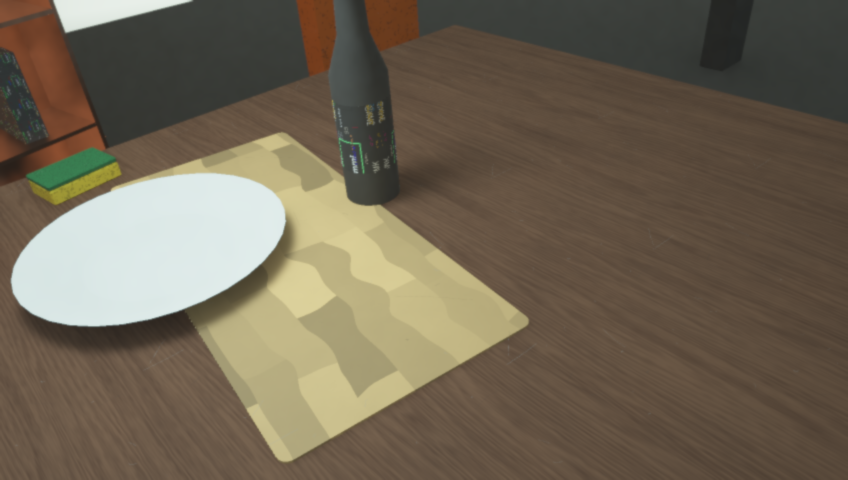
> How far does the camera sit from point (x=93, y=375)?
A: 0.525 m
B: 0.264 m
A: 0.525 m
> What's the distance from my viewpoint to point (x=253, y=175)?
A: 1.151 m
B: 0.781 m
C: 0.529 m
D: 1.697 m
B: 0.781 m
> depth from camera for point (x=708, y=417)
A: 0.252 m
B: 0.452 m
B: 0.452 m
